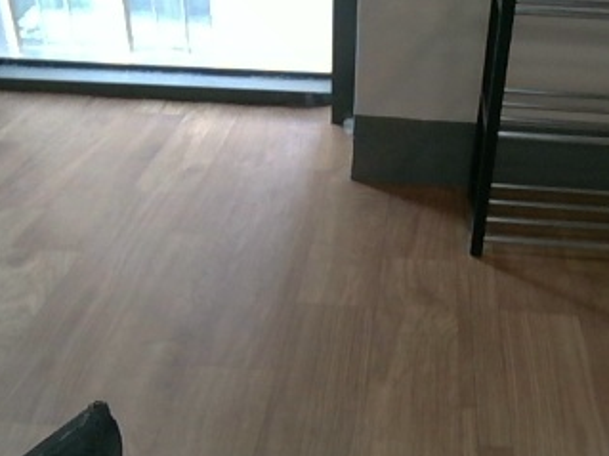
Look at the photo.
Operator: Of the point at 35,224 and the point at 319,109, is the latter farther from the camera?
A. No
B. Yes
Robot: B.
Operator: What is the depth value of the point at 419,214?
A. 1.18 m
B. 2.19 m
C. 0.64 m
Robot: A.
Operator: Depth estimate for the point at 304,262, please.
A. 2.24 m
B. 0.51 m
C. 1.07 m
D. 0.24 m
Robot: C.
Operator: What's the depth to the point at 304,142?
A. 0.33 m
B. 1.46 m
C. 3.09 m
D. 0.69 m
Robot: B.
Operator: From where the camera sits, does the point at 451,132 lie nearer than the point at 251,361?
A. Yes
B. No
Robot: B.
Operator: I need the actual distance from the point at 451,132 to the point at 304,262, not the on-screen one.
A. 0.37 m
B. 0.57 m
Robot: A.
